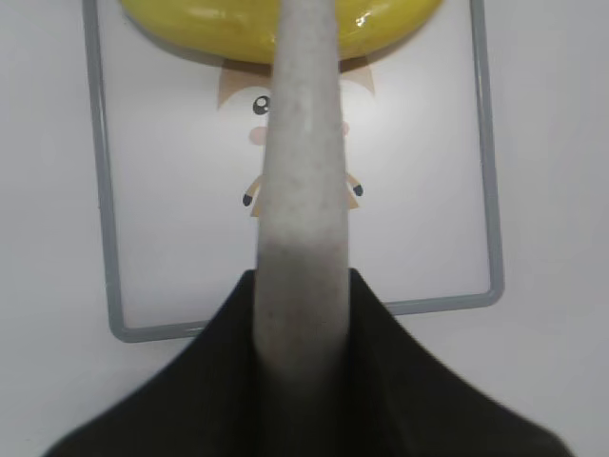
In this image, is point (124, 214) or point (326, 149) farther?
point (124, 214)

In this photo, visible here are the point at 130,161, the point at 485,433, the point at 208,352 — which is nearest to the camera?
the point at 485,433

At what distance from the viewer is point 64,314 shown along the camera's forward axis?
268mm

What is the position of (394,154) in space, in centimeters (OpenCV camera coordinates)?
(5.0, -3.2, 26.4)

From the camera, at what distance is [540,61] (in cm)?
26.9

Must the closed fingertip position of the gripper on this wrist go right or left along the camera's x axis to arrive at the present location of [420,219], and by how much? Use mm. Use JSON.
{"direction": "right", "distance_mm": 66}

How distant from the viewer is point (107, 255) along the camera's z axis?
26.4 centimetres

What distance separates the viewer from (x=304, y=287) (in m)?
0.085

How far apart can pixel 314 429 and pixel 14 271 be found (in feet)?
0.815

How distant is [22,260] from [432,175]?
0.778 feet

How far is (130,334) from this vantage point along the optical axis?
26.3 cm

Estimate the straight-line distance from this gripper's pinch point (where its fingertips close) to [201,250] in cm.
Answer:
15.4

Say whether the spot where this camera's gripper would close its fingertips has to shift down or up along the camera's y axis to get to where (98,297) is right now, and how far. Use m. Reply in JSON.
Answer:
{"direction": "down", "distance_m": 0.024}

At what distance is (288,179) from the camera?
8.8cm

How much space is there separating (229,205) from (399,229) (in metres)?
0.097

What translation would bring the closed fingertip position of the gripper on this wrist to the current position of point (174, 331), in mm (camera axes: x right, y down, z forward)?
(-73, 43, 143)

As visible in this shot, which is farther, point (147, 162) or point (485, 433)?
point (147, 162)

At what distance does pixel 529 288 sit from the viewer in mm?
271

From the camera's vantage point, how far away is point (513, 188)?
270 millimetres

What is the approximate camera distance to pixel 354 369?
0.087 meters

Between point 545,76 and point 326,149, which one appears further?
point 545,76

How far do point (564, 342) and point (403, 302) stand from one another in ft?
0.319

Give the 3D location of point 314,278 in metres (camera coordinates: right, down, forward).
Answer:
(0.001, 0.012, 0.086)

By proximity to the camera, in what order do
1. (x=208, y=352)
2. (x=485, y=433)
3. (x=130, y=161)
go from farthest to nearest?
(x=130, y=161)
(x=208, y=352)
(x=485, y=433)

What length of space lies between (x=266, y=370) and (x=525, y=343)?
0.234 m

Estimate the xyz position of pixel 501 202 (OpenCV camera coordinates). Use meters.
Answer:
(0.112, -0.005, 0.270)

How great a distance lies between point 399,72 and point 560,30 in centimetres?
9.7
